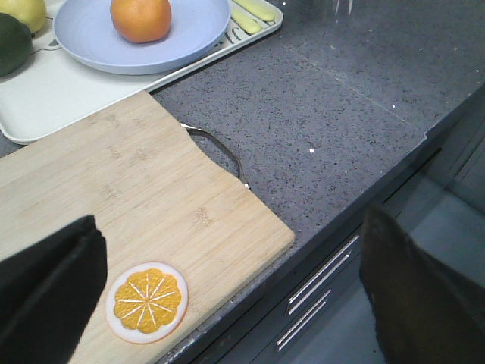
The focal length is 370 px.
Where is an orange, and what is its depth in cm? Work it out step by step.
Location: (142, 20)
Endpoints: (113, 21), (170, 21)
Size in pixels = 170 − 113 = 57 px
Real size ≈ 6.9 cm
Distance = focal length × real size ÷ size in pixels = 370 × 6.9 ÷ 57 = 44.8 cm
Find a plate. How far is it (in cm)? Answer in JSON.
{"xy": [85, 30], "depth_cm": 51.4}
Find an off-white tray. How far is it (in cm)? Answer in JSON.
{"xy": [53, 91], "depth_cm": 43.5}
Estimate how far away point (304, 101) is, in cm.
42.3
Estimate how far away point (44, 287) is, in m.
0.073
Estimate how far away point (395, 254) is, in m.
0.087
